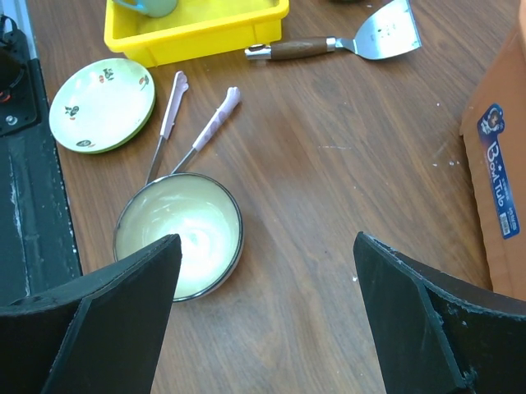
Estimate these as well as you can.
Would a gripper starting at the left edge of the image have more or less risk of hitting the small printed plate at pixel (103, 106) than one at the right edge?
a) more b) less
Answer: a
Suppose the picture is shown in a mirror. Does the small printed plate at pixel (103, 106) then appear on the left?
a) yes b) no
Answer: b
